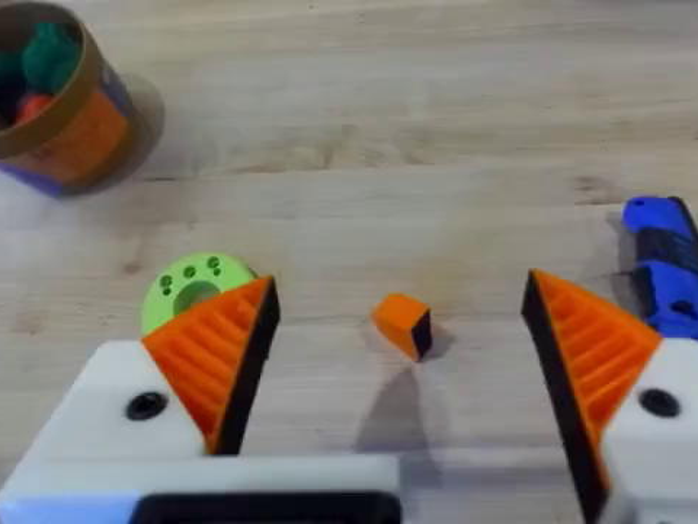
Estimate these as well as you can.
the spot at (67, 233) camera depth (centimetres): 47.9
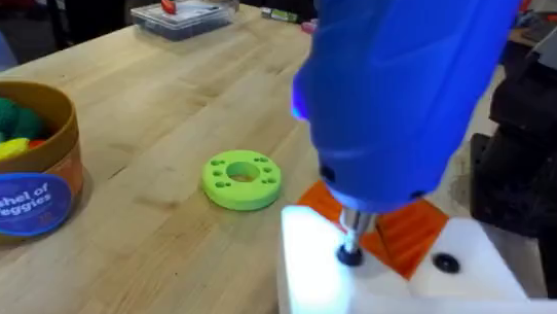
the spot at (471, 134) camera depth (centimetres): 59.8
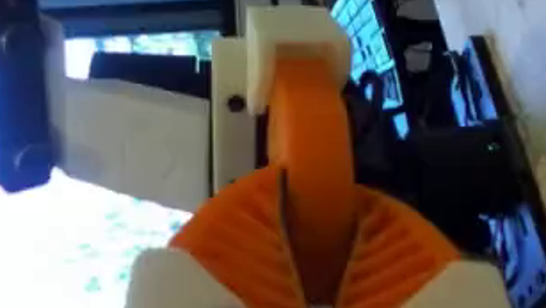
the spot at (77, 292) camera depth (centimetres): 293.8
